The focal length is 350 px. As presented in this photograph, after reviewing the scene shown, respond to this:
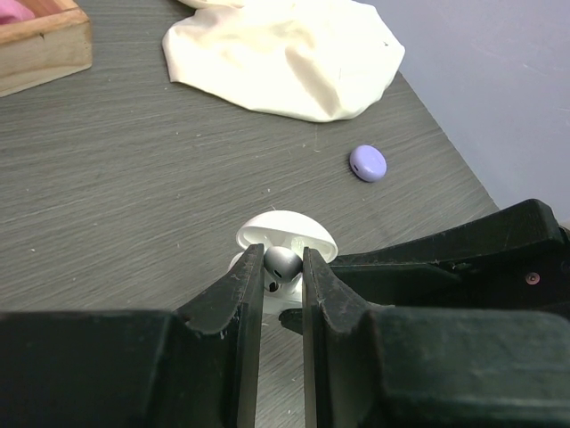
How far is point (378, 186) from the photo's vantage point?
17.42 inches

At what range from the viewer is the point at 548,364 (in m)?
0.032

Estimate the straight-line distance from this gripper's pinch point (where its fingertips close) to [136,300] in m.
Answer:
0.165

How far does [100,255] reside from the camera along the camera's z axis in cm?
26.5

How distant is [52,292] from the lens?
0.241 meters

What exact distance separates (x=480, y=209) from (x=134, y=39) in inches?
20.28

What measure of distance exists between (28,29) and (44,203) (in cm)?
13.3

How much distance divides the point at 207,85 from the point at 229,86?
0.025 m

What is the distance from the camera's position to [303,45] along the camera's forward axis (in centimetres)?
40.2

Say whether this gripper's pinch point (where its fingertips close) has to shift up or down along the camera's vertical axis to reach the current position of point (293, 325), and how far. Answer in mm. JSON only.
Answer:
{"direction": "down", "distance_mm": 35}

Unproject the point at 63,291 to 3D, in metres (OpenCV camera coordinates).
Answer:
(-0.157, 0.053, 0.244)

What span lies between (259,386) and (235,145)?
233 millimetres

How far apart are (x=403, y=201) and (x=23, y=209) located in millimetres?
400

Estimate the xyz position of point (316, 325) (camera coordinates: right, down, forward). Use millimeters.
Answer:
(6, 23, 72)

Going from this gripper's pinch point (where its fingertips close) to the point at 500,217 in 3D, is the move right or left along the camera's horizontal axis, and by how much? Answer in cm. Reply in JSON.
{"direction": "right", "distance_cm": 10.0}

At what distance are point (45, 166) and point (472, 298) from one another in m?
0.314

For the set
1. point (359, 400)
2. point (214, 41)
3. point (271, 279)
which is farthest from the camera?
point (214, 41)

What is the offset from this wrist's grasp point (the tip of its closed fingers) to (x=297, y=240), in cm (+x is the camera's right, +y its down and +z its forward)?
(0.8, -0.6, 0.9)

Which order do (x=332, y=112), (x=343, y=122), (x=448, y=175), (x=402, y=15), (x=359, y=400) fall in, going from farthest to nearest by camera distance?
(x=402, y=15) > (x=448, y=175) > (x=343, y=122) > (x=332, y=112) > (x=359, y=400)

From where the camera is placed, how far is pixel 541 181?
53.1 centimetres

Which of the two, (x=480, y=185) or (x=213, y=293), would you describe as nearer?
(x=213, y=293)

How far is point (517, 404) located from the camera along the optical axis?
1.17 inches

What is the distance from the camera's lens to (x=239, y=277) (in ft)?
0.346

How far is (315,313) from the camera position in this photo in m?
0.080

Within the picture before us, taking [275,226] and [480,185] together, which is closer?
[275,226]

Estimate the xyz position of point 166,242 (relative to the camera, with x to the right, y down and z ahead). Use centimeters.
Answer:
(-10.0, 2.3, 29.2)

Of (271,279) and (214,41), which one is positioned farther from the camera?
(214,41)
